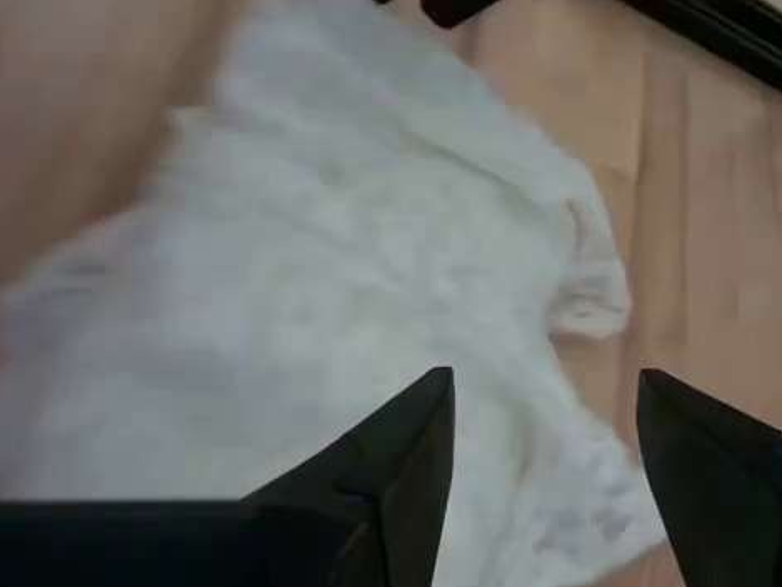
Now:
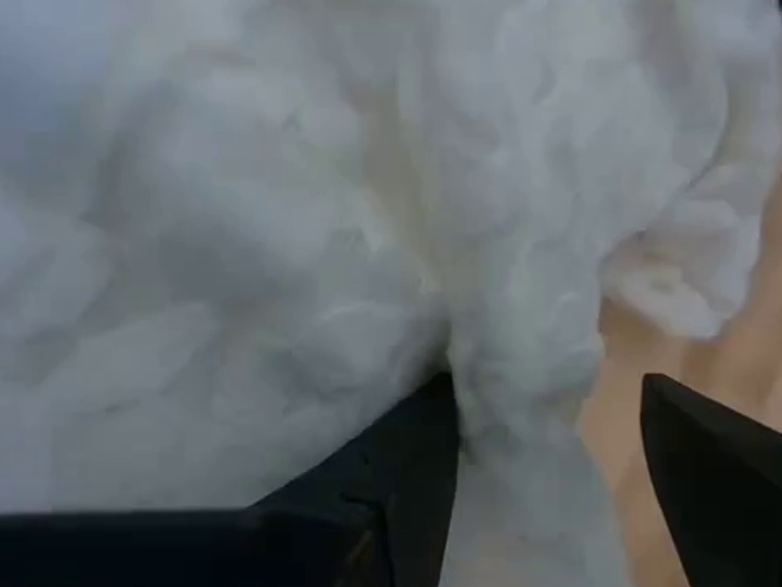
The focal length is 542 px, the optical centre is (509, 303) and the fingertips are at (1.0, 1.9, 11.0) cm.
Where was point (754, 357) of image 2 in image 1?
[666, 315]
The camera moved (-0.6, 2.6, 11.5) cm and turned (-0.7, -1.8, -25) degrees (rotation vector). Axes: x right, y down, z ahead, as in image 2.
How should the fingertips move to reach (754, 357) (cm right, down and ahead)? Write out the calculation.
Match in image 1: (666, 315)
Lens distortion: small
Without the rotation = (666, 315) rotated by (0.7, 1.8, 25) degrees = (665, 378)
Shift in x = 665 - 754 = -89 px
Pixels from centre = 665 - 509 = 156 px
Depth = (focal length · move right - pixels from centre · move ahead) / shift = (542 · (-0.6) - 156 · 11.5) / (-89) = (-325.2 - 1794) / (-89) = -2119.2 / (-89) = 23.8 cm
Right of the camera = (x - centre x) · depth / focal length = (754 - 509) · 23.8 / 542 = 10.8 cm
Down from the camera = (y - centre y) · depth / focal length = (357 - 303) · 23.8 / 542 = 2.4 cm
Offset = (right, down, depth) - fingertips = (10.8, 2.4, 23.8) - (1.0, 1.9, 11.0) = (9.8, 0.5, 12.8) cm
Would the fingertips close on that exact spot? no
